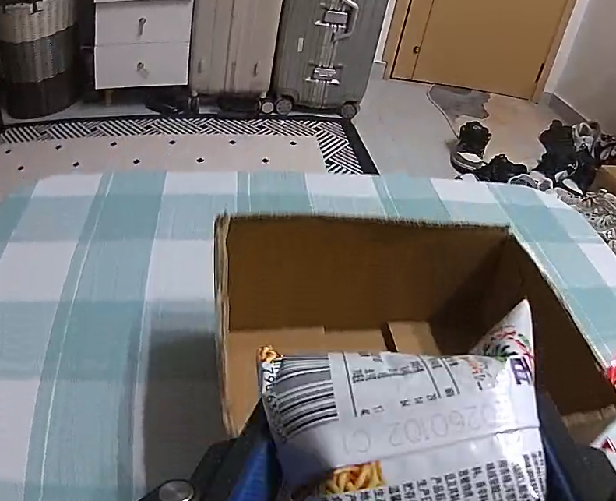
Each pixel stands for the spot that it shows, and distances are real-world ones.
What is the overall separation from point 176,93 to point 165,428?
1552 mm

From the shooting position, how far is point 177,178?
19.53 inches

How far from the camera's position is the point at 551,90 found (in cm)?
229.8

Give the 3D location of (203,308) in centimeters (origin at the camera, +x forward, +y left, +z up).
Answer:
(36.1, 8.1, -4.3)

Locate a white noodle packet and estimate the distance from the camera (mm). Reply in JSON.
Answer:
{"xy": [413, 472], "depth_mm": 81}

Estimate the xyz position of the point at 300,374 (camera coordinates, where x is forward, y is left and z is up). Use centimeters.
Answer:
(9.9, 0.2, -2.6)

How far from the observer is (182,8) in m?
1.407

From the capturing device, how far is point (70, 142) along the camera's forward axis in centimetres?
141.3

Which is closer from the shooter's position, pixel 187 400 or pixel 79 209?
pixel 187 400

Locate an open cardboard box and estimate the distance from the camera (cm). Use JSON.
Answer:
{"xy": [295, 271], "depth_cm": 31.6}

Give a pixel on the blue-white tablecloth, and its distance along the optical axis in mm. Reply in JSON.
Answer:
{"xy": [53, 285], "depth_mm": 358}

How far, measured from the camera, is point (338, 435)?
8.7 cm

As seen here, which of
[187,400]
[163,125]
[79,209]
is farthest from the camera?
[163,125]

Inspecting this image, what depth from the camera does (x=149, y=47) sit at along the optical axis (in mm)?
1476

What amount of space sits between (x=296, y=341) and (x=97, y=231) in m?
0.219

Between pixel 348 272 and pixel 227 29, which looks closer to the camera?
pixel 348 272

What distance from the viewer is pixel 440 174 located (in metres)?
1.505

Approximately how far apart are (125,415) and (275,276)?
13.6 centimetres

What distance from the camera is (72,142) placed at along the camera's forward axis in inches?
55.74

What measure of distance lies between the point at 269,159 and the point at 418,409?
1399mm
